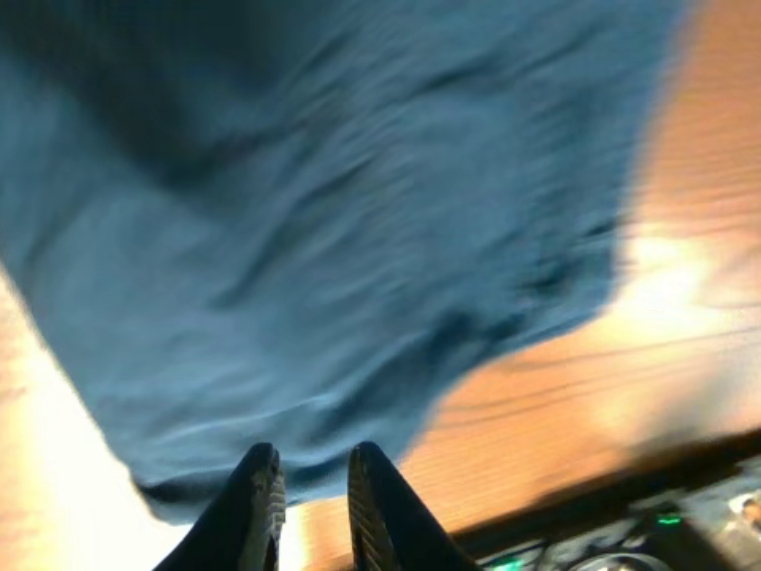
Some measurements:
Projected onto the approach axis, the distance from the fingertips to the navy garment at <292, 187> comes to 11.3 cm.
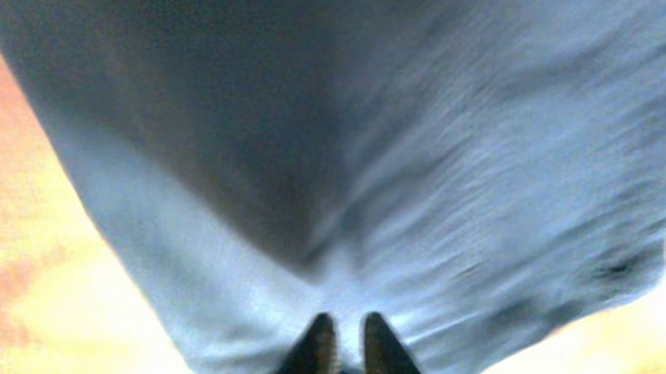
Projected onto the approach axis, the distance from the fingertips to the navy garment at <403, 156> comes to 6.2 cm.
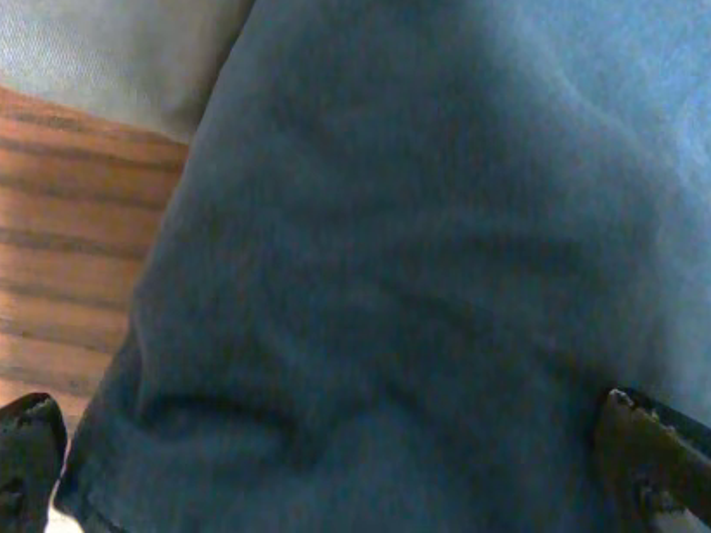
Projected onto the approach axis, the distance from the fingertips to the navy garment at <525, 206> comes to 2.4 cm.
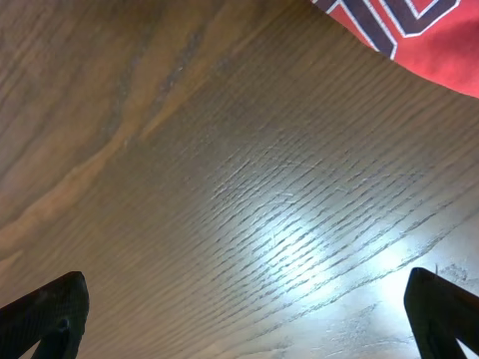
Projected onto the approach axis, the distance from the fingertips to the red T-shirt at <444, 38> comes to 9.6 cm.
